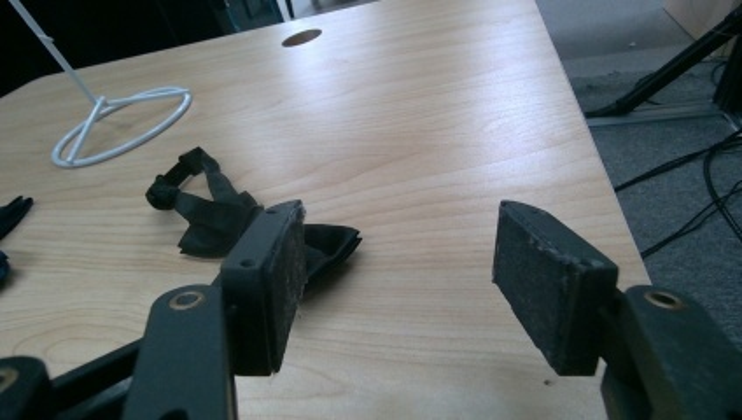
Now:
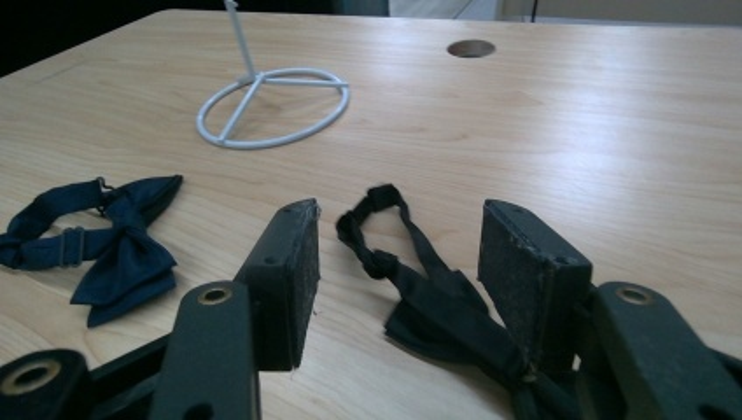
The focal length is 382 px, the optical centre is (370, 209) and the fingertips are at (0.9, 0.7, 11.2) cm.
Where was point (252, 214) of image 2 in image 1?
[94, 208]
